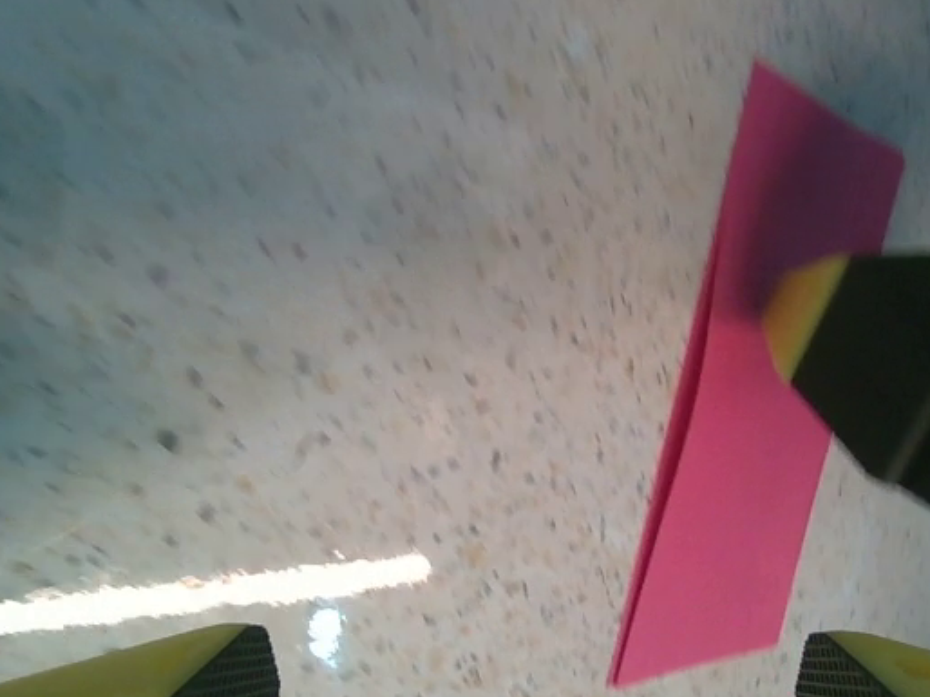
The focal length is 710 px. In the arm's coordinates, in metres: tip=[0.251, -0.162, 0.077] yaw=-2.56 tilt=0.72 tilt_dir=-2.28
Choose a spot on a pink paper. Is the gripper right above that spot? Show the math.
Pink paper: pixel (809, 192)
Spot straight below the gripper: (322, 496)
Error right in the picture ≈ 0.168 m
Error up in the picture ≈ 0.058 m
Picture right, in the arm's axes = (cos(yaw), sin(yaw)) = (cos(-2.56), sin(-2.56)) = (-0.836, -0.549)
Picture up, in the arm's axes = (-sin(yaw), cos(yaw)) = (0.549, -0.836)
Move = error right × picture right + error up × picture up = 0.168 × (-0.836, -0.549) + 0.058 × (0.549, -0.836) = (-0.109, -0.141) m
Goal = tip + move = (0.251, -0.162) + (-0.109, -0.141) = (0.142, -0.303) m
Distance to move = √((-0.109)² + (-0.141)²) = 0.178 m
Lined up (within 0.02 m)? 0.178 ≥ 0.02, so no
